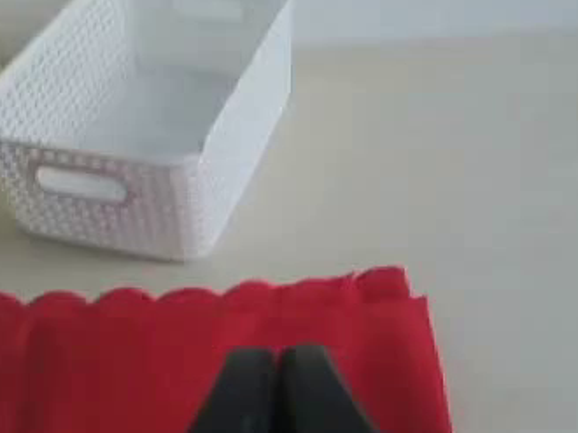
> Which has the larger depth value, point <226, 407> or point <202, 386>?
point <202, 386>
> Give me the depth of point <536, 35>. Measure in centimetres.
66.8
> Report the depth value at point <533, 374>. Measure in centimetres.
44.6
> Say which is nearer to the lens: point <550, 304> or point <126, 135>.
point <550, 304>
